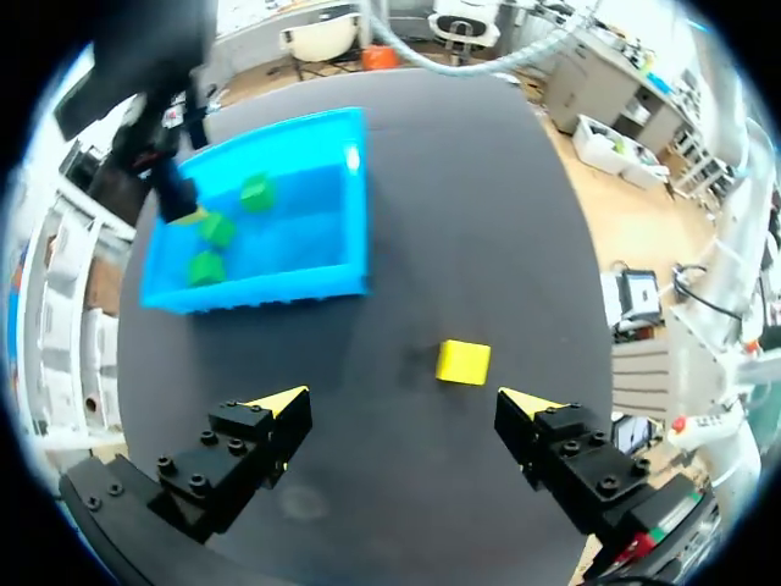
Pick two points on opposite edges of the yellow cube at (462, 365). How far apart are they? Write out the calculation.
Physical span ≈ 3.0 cm
Edge pixels: (460, 382), (467, 342)
Span in pixels = √((467 − 460)² + (382 − 342)²) = 41 px
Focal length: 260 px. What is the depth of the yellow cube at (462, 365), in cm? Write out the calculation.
Depth = focal length × physical span / span in pixels = 260 × 3.0 / 41 = 19.0 cm
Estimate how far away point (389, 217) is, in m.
0.241
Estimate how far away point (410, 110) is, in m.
0.283
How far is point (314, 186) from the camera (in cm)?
24.6
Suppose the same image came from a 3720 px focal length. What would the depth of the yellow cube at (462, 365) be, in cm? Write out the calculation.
Depth = focal length × physical span / span in pixels = 3720 × 3.0 / 41 = 272.2 cm
